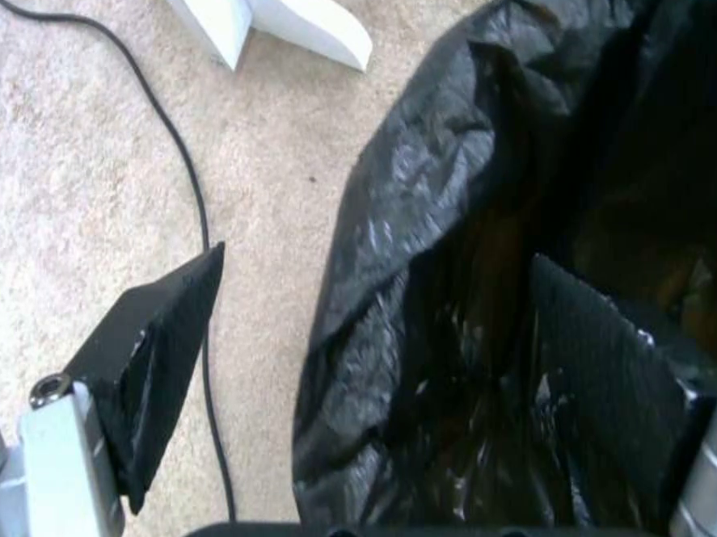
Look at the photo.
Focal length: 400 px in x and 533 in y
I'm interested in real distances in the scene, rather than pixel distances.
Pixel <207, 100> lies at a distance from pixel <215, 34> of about eight centimetres.
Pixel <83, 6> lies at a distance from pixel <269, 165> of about thirty centimetres.
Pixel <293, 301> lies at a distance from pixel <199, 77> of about twenty-three centimetres.
